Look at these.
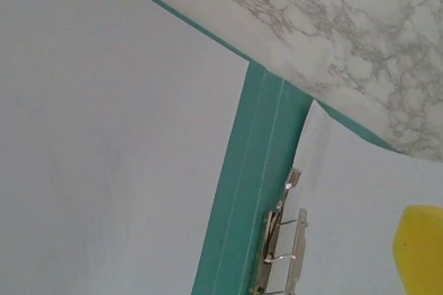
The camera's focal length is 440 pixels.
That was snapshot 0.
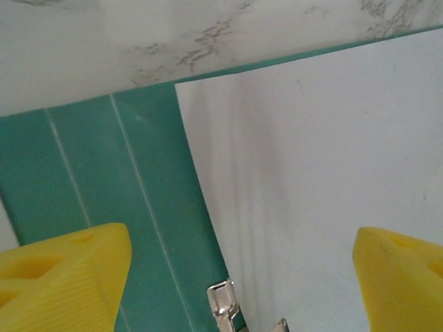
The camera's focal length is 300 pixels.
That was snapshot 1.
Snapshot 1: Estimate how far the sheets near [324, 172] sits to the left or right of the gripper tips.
4.0 centimetres to the right

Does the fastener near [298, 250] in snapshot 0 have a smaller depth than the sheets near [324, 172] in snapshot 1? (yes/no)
no

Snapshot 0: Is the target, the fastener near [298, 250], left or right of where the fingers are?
right

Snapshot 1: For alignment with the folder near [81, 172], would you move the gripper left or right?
left

